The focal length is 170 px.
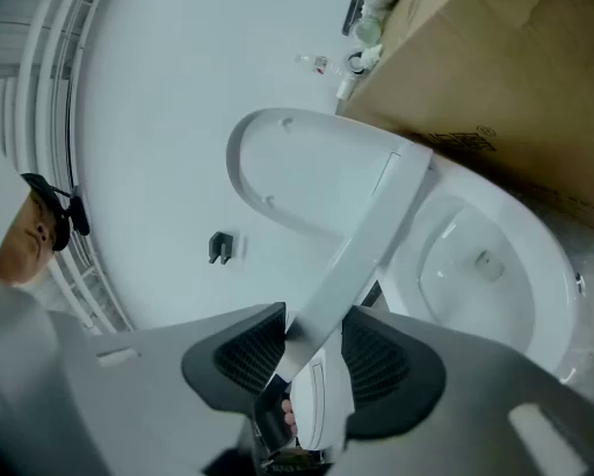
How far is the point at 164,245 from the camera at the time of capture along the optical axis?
1.081 metres

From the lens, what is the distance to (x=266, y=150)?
516 millimetres

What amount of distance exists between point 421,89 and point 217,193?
2.993 feet

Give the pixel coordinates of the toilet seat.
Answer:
(356,252)

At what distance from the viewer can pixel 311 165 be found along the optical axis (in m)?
0.502

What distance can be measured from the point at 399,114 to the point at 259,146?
415 mm

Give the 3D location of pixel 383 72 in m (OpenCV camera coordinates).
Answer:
(0.116, -0.233, 0.166)

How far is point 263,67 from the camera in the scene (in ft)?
1.765

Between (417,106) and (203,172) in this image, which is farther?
(203,172)

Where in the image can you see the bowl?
[495,264]

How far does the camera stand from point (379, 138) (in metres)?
0.380

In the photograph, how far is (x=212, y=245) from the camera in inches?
37.08

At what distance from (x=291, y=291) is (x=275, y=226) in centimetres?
48.6

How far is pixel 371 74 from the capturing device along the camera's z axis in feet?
0.668

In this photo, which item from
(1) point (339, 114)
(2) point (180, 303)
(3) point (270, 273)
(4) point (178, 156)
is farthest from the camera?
(2) point (180, 303)

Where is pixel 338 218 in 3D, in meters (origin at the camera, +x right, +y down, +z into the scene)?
(0.136, -0.063, 0.565)

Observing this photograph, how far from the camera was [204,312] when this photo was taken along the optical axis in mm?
1401

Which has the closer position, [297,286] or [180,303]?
[297,286]

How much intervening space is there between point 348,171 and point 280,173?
21.9 cm
